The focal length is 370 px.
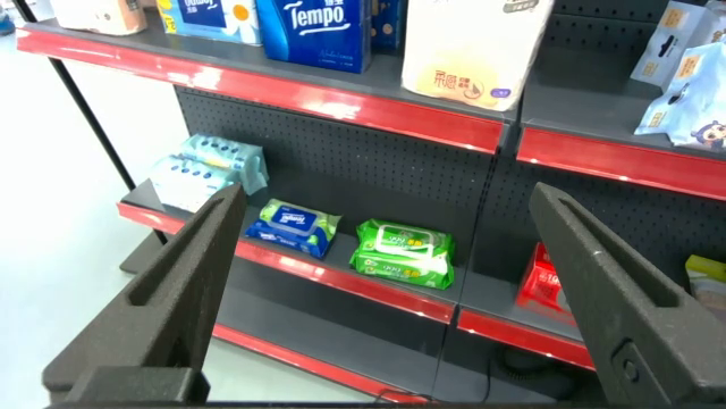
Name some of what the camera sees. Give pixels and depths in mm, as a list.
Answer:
- green wipes pack (404, 252): 694 mm
- small blue pack (293, 223): 766 mm

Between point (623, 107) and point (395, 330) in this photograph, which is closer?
point (623, 107)

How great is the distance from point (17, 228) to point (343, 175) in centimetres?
143.4

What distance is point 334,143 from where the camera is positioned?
0.86m

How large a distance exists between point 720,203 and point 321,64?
0.74 metres

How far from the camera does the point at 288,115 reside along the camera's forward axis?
0.84 metres

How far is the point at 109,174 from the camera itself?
5.404ft

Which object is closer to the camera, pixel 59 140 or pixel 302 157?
pixel 302 157

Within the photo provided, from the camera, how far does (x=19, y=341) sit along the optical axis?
1.18 meters

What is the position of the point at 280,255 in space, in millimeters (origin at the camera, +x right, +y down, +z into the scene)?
(-166, 91, 752)

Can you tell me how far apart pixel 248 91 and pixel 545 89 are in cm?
40.8

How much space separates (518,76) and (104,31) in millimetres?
636

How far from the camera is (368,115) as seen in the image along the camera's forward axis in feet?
1.56

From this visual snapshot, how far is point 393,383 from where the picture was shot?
3.023 ft

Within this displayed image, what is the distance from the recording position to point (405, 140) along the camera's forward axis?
79.2 centimetres

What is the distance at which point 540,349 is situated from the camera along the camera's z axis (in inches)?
25.98

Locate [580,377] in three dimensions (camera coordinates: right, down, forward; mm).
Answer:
(543, 417, 915)
